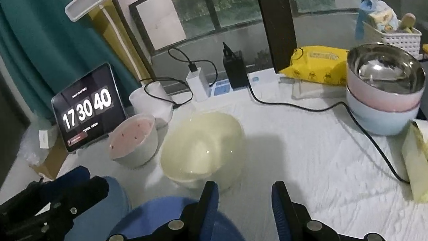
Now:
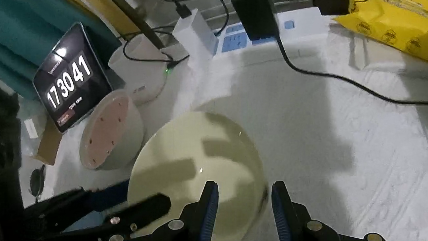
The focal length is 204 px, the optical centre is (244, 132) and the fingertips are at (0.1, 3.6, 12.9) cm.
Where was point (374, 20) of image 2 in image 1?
[301, 68]
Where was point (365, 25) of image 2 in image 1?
[297, 72]
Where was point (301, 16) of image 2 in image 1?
[262, 73]
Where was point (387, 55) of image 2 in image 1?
[312, 87]
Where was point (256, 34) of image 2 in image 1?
[235, 84]
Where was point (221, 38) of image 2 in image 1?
[213, 88]
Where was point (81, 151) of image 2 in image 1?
[99, 156]
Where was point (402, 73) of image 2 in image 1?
[322, 95]
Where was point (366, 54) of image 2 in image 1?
[300, 89]
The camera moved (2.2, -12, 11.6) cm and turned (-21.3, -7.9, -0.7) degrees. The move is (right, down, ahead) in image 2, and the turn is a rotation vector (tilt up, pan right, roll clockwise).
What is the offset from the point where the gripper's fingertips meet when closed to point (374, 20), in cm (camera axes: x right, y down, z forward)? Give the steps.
In image 1: (301, 68)
Lens distortion: too large to triangulate
Depth ≈ 14.5 cm
Right of the camera ≈ 12.5 cm
Down from the camera ≈ -10.8 cm
From the fingertips = (right, down, depth) - fingertips = (12.5, -10.8, 14.5) - (0.1, 3.6, 12.9) = (12.4, -14.4, 1.6) cm
Between the fingers? no
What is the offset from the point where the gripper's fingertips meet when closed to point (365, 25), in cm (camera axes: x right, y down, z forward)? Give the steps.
In image 1: (297, 72)
Lens distortion: too large to triangulate
Depth ≈ 15.5 cm
Right of the camera ≈ 11.9 cm
Down from the camera ≈ -10.6 cm
From the fingertips = (right, down, depth) - fingertips = (11.9, -10.6, 15.5) - (0.1, 3.6, 12.9) = (11.8, -14.2, 2.6) cm
Between the fingers? no
